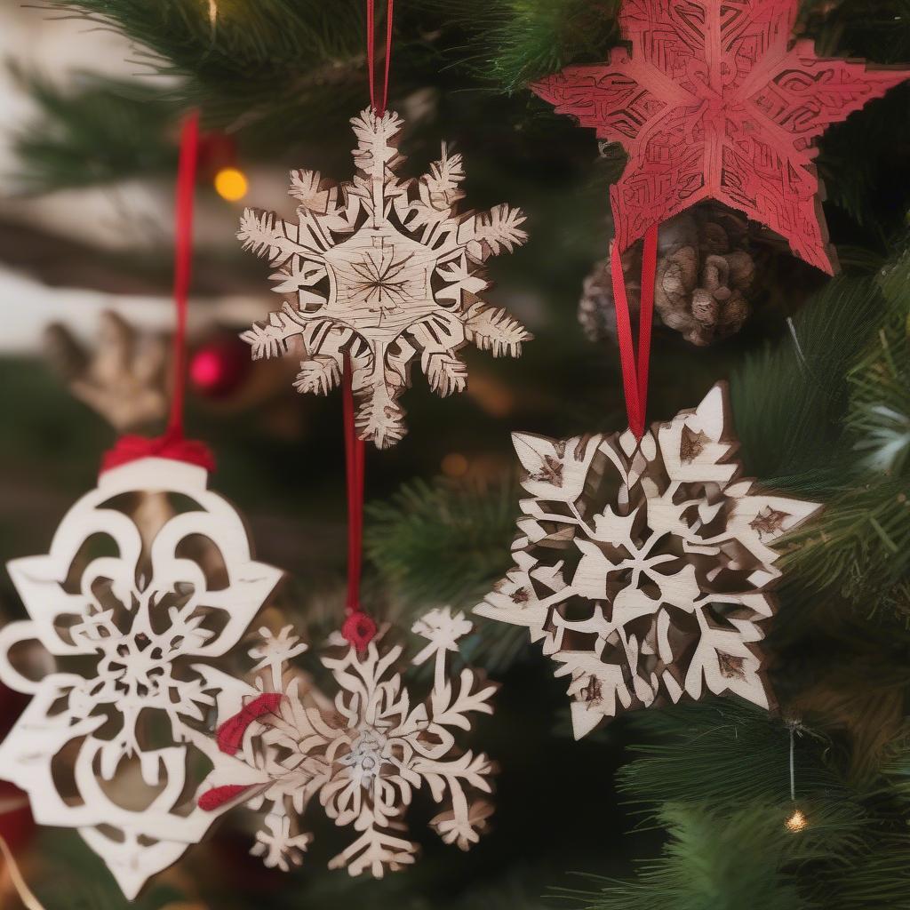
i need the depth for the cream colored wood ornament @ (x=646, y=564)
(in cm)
approximately 35.3 centimeters
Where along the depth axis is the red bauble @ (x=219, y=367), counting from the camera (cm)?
approximately 47.2 centimeters
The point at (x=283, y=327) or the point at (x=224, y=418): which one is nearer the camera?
the point at (x=283, y=327)
